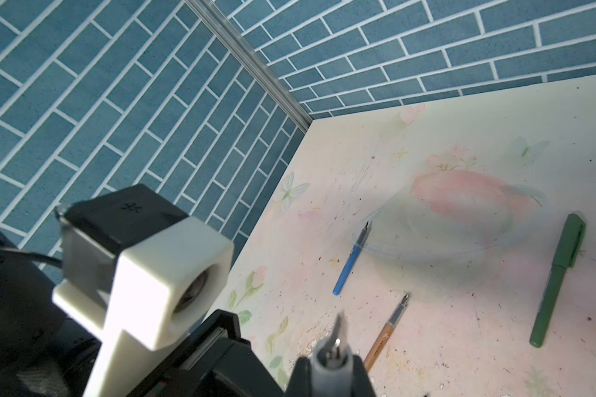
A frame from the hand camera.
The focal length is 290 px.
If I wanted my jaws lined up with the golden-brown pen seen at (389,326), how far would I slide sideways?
That's 8.5 cm to the right.
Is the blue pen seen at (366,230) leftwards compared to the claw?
No.
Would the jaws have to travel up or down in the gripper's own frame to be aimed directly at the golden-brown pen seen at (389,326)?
Move down.
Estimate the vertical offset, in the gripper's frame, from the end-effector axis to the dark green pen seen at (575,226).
Move the gripper 7.2 cm down.
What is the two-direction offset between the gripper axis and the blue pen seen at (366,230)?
It's 7.3 cm to the right and 17.1 cm down in the gripper's frame.
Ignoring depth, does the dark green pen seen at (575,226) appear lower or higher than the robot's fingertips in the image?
The dark green pen seen at (575,226) is higher in the image.
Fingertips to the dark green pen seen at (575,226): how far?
34.3 cm, roughly.
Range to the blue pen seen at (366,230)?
It's roughly 49.1 cm from the lens.
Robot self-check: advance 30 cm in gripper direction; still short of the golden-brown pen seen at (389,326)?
No.
